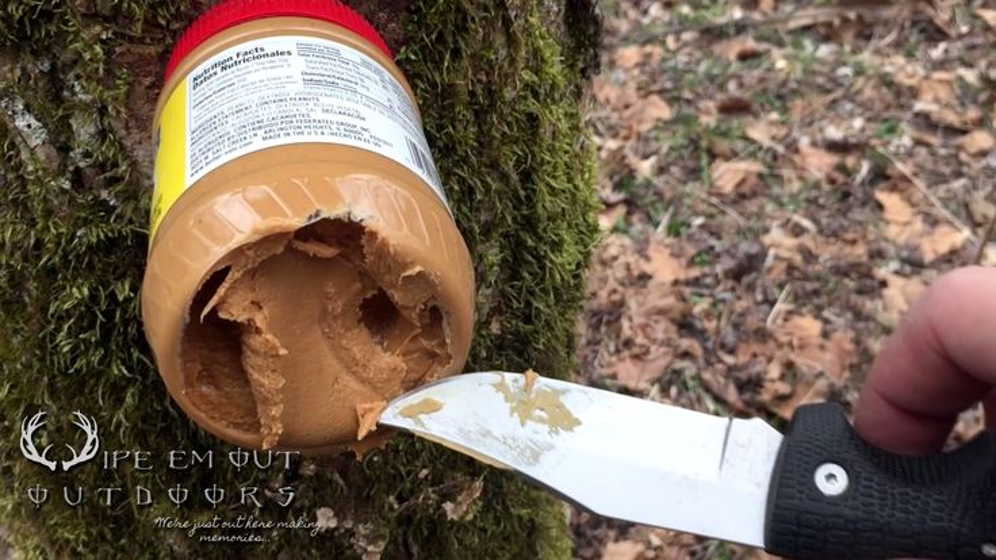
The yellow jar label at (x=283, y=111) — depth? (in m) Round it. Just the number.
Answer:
0.37
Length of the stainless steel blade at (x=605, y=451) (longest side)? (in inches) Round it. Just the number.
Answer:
4
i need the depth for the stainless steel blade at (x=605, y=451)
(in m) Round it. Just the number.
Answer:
0.39
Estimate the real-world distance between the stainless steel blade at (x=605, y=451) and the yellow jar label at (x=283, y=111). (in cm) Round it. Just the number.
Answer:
13
